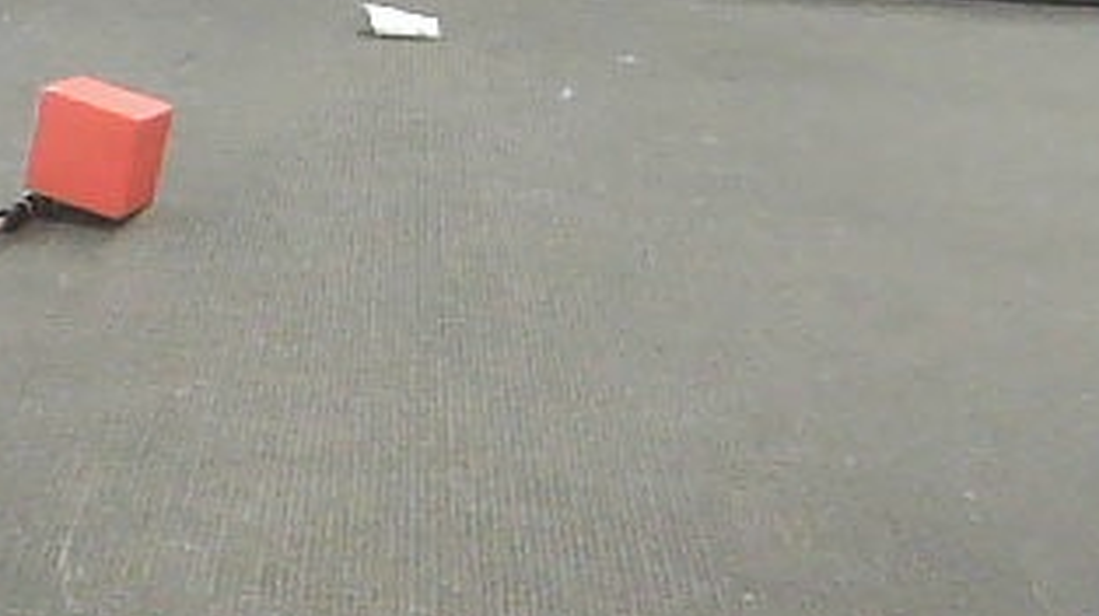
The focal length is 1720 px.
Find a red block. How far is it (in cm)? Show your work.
Position in the image: (99, 134)
Edges: (36, 132), (162, 163)
Span in pixels = sqrt((162 - 36)^2 + (163 - 132)^2) = 130 px
Real span ≈ 4.4 cm
Distance from the camera = focal length * real span / span in pixels = 1720 * 4.4 / 130 = 58.2 cm
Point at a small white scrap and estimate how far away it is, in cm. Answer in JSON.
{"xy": [397, 26], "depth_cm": 84.5}
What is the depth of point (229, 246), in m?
0.575
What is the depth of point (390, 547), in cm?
40.2
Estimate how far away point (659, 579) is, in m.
0.395
